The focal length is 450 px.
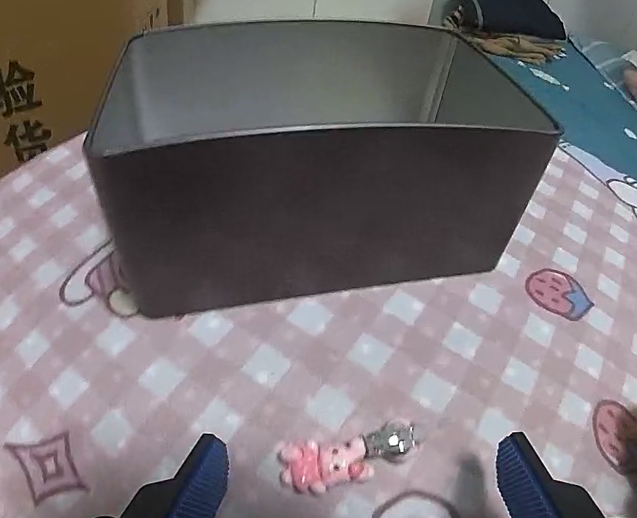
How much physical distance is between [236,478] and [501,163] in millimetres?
123

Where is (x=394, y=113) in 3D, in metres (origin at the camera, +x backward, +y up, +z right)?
(-0.218, 0.074, 0.036)

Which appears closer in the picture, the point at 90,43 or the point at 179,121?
the point at 179,121

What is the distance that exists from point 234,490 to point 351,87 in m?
0.17

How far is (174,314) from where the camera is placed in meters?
0.15

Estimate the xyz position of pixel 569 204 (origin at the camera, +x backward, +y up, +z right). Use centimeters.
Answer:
(-21.6, 3.3, 13.3)

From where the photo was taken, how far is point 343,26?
0.18m

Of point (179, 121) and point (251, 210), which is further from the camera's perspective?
point (179, 121)

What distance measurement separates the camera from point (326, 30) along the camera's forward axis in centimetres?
17.8

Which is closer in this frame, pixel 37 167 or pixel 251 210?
pixel 251 210

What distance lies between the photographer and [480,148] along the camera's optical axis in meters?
0.12

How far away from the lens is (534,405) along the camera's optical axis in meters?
0.14

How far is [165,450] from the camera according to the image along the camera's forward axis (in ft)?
0.39

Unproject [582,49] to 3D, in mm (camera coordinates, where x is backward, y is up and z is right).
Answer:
(-1345, 819, 934)

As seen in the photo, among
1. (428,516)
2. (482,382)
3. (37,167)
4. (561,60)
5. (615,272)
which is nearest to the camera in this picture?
(428,516)

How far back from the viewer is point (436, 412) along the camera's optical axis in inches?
5.24

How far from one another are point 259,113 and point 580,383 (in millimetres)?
178

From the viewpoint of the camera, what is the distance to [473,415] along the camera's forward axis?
133 mm

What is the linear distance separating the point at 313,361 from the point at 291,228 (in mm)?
43

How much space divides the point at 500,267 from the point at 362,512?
115mm

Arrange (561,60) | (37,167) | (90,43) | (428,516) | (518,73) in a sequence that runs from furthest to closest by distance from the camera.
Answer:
(561,60)
(518,73)
(90,43)
(37,167)
(428,516)

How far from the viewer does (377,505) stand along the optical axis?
0.11m
